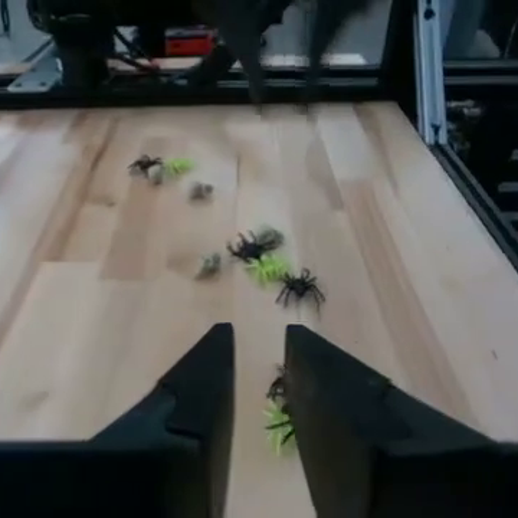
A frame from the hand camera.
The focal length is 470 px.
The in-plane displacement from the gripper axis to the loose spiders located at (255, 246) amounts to 15 mm to the right and 45 mm down.
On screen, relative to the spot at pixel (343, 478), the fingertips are higher.
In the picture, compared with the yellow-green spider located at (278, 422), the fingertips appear higher.
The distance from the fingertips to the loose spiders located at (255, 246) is 219 mm.
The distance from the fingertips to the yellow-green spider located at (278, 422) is 126 mm.
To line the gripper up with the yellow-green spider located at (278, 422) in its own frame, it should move 18 mm to the right and 91 mm down.
